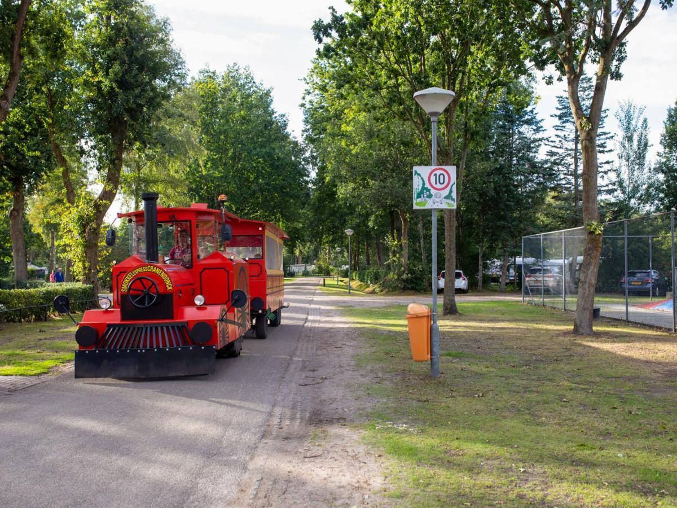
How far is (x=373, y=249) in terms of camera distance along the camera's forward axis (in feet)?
220

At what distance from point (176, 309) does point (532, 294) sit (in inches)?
810

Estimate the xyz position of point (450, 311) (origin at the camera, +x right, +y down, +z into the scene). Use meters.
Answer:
(3.81, 1.95, 20.19)

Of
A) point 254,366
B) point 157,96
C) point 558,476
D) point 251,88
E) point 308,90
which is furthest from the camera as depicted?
point 251,88

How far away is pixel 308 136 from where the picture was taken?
4744cm

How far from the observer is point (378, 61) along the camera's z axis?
19531 millimetres

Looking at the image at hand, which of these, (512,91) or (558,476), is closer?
(558,476)

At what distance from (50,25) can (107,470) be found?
13.5 meters

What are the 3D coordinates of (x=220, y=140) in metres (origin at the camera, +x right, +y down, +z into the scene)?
(-8.63, -8.30, 43.50)

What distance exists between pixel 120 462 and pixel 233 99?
43.4 meters

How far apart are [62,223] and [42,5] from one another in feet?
36.8

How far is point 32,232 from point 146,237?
1934 inches

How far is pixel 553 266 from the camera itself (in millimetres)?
23297

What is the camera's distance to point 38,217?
4053 centimetres

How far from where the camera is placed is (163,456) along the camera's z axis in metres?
5.46

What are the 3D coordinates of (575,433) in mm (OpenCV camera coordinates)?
(2433, 1841, 6094)

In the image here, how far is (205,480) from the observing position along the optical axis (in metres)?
4.85

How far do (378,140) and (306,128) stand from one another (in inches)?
1028

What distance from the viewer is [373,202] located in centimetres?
3444

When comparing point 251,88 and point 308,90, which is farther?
point 251,88

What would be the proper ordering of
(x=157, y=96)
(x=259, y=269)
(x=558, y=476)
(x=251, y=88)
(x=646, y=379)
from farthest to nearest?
(x=251, y=88) → (x=157, y=96) → (x=259, y=269) → (x=646, y=379) → (x=558, y=476)

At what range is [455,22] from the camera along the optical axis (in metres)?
17.8

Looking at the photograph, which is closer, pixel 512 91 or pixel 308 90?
pixel 512 91
